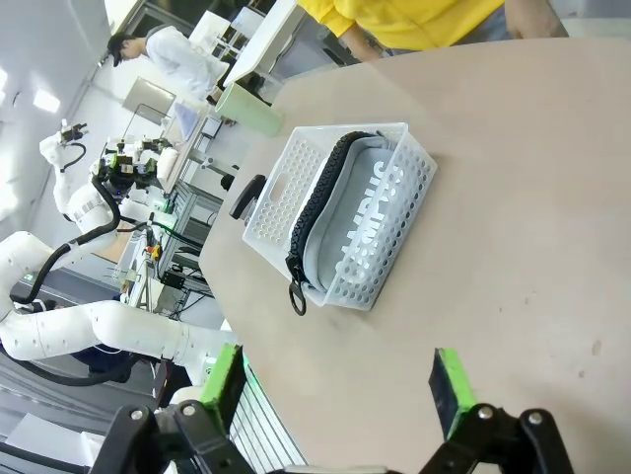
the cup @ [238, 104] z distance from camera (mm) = 796
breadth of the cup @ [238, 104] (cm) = 7.4
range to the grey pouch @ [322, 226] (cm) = 39.1
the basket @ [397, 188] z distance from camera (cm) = 37.2
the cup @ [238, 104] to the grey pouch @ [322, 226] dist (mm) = 548
